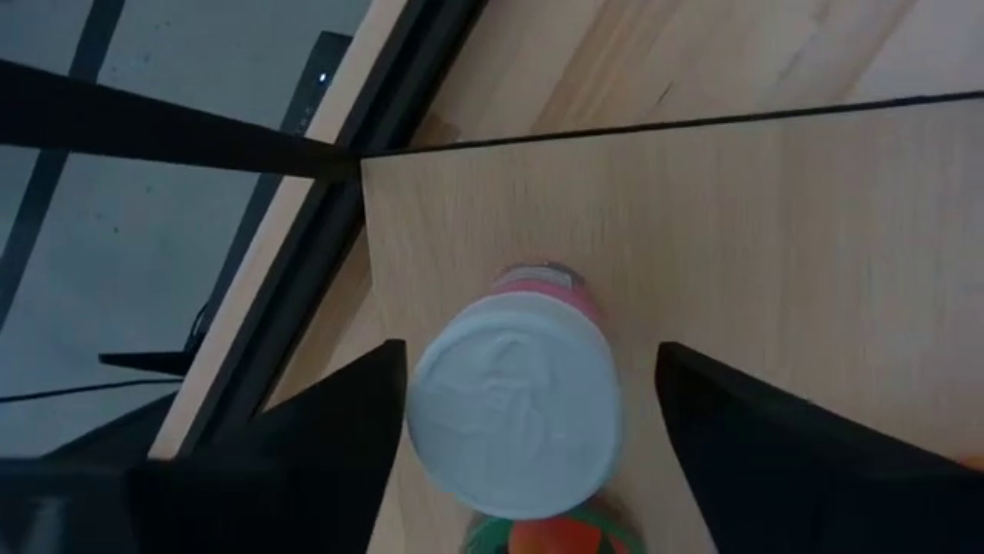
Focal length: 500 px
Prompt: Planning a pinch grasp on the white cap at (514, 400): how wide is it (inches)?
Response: 1.4in

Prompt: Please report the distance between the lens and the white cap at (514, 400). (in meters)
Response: Depth: 0.082m.

